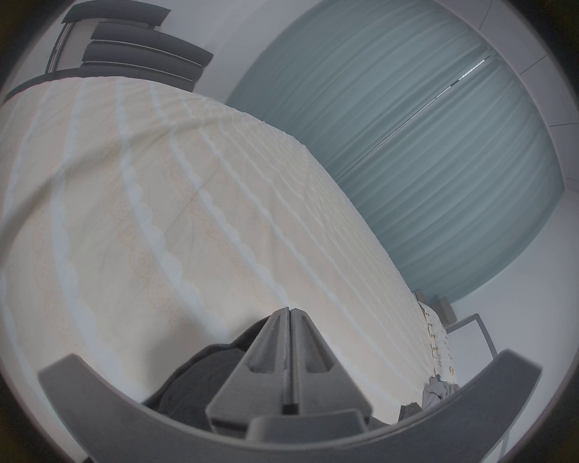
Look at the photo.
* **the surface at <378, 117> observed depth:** 97.6 cm
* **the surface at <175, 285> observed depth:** 10.1 cm
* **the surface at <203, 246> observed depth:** 13.8 cm
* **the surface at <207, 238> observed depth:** 14.6 cm
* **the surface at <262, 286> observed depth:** 16.1 cm
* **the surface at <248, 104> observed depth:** 142.1 cm
